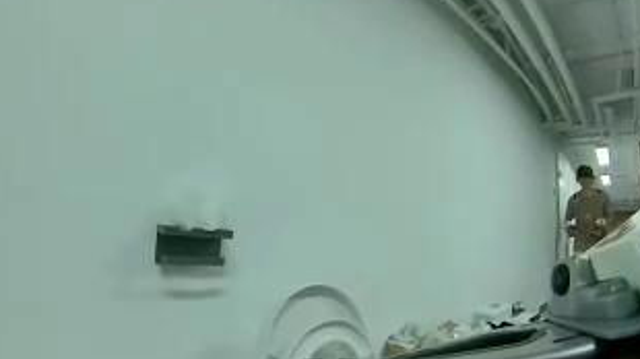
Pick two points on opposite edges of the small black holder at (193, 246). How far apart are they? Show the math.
Actual size ≈ 17.3 cm
Opposite edges: (155, 245), (224, 245)
Size in the image = 224 - 155 = 69 px
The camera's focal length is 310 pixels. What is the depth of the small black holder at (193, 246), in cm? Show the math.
Depth = focal length · actual size / size in the image = 310 · 17.3 / 69 = 77.7 cm
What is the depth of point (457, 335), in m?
1.342
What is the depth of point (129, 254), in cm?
68.0
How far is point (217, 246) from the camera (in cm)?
80.3
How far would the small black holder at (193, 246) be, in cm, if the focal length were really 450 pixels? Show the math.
Depth = focal length · actual size / size in the image = 450 · 17.3 / 69 = 112.8 cm
